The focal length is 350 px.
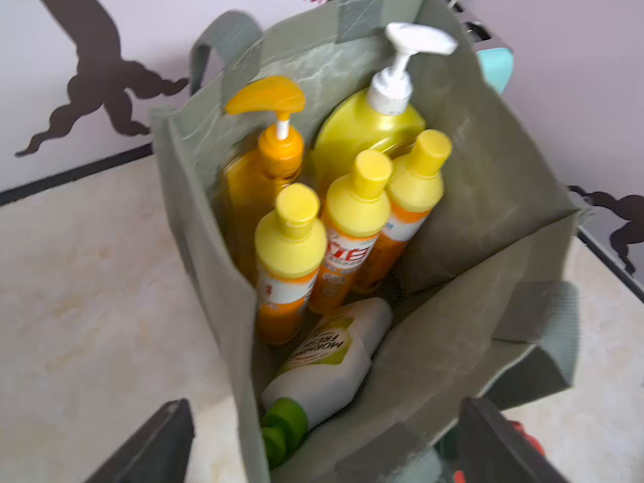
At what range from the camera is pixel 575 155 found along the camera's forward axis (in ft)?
2.026

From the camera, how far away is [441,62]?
281 mm

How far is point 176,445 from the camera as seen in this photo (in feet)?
0.294

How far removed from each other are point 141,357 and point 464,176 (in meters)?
0.368

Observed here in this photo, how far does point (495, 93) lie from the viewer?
0.249 meters

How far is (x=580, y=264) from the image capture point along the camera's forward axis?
56.2cm

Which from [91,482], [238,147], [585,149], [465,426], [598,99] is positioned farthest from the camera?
[585,149]

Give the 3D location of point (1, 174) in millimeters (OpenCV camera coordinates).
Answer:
(-419, -83, 457)

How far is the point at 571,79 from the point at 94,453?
0.805m

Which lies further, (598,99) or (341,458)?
(598,99)

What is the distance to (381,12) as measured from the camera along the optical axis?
0.883ft

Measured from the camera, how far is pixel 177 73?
1.650 ft

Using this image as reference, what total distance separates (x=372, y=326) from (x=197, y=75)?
0.838 ft

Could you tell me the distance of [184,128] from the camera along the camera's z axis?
0.665ft

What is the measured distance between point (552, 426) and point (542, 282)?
1.075 ft

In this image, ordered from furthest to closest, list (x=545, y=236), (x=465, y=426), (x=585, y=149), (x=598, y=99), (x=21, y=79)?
1. (x=585, y=149)
2. (x=598, y=99)
3. (x=21, y=79)
4. (x=545, y=236)
5. (x=465, y=426)

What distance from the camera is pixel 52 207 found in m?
0.444

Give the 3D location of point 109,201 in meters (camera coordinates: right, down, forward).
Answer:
(-0.279, -0.050, 0.461)

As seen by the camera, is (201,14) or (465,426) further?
(201,14)

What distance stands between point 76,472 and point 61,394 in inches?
2.75

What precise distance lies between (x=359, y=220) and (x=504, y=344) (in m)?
0.124

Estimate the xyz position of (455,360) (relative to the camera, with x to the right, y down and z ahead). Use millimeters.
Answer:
(81, 67, 217)

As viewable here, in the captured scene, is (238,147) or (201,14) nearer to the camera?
(238,147)
